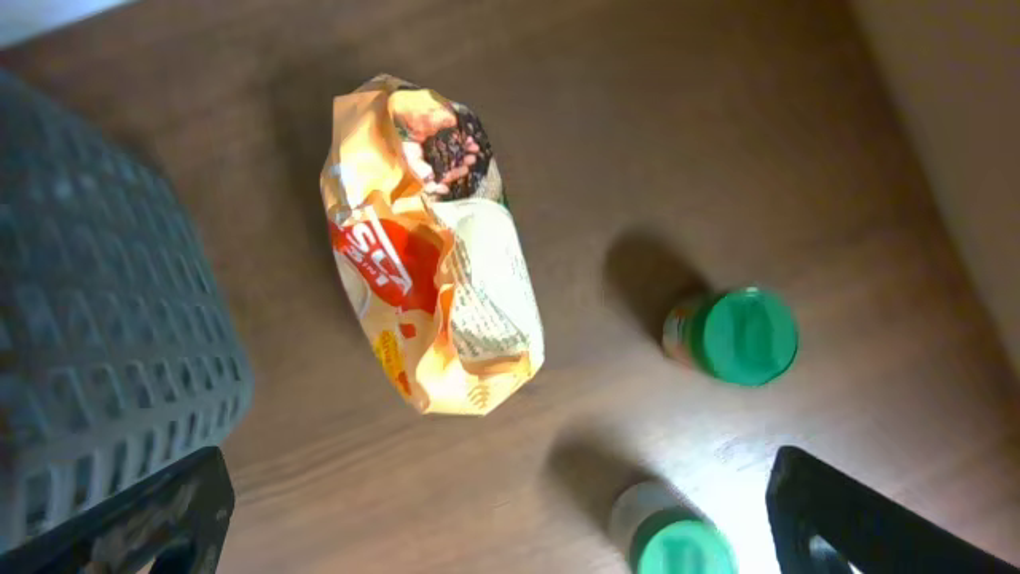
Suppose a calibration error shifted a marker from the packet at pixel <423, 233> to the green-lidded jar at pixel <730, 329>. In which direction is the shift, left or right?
right
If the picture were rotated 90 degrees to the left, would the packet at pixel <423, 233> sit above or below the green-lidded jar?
below
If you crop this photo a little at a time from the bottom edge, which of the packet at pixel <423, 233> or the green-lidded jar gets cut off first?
the green-lidded jar
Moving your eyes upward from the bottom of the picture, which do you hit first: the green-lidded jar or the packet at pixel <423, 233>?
the green-lidded jar
